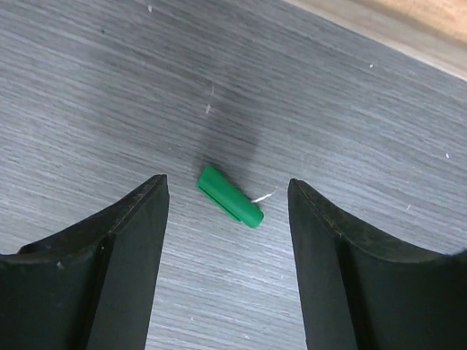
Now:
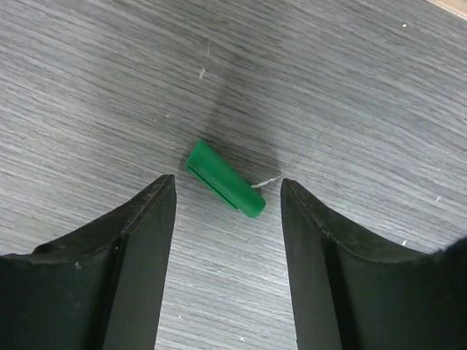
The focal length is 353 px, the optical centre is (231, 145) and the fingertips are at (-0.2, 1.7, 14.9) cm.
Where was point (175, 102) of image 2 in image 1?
[186, 133]
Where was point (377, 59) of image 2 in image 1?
[351, 93]
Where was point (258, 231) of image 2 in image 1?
[258, 240]
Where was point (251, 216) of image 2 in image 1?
[252, 227]
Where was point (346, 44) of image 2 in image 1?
[325, 82]
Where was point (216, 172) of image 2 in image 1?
[222, 190]
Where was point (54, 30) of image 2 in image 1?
[85, 78]
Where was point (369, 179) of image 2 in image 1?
[350, 192]
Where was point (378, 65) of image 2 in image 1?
[352, 98]
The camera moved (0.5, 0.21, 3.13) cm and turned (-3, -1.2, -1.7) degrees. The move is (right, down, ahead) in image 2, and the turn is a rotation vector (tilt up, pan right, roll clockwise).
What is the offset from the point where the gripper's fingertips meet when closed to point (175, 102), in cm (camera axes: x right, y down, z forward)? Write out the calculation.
Same point in image 1: (186, 133)
Lens distortion: small
Corrected for the turn = (186, 133) rotated by (3, 1.2, 1.7) degrees = (194, 113)
Disparity in x = 194 - 175 = 19 px
Pixels from centre = 194 - 231 = -37 px
Depth = (focal length * move right - pixels from centre * move ahead) / disparity = (353 * 0.5 - (-37) * 3.13) / 19 = (176.5 - (-115.81)) / 19 = 292.31 / 19 = 15.4 cm
Right of the camera = (x - centre x) * depth / focal length = (175 - 231) * 15.4 / 353 = -2.4 cm
Down from the camera = (y - centre y) * depth / focal length = (102 - 145) * 15.4 / 353 = -1.9 cm
From the fingertips = (right, down, depth) - fingertips = (-2.4, -1.9, 15.4) - (-0.2, 1.7, 14.9) = (-2.2, -3.6, 0.5) cm
Would the fingertips close on that exact spot? no
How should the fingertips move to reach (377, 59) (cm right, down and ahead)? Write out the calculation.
Same point in image 1: (351, 93)
Lens distortion: small
Corrected for the turn = (351, 93) rotated by (3, 1.2, 1.7) degrees = (362, 77)
Disparity in y = 77 - 59 = 18 px
Pixels from centre = 77 - 145 = -68 px
Depth = (focal length * move down - pixels from centre * move ahead) / disparity = (353 * 0.21 - (-68) * 3.13) / 18 = (74.13 - (-212.84)) / 18 = 286.97 / 18 = 15.9 cm
Right of the camera = (x - centre x) * depth / focal length = (377 - 231) * 15.9 / 353 = 6.6 cm
Down from the camera = (y - centre y) * depth / focal length = (59 - 145) * 15.9 / 353 = -3.9 cm
From the fingertips = (right, down, depth) - fingertips = (6.6, -3.9, 15.9) - (-0.2, 1.7, 14.9) = (6.8, -5.6, 1.0) cm
Would the fingertips close on that exact spot? no
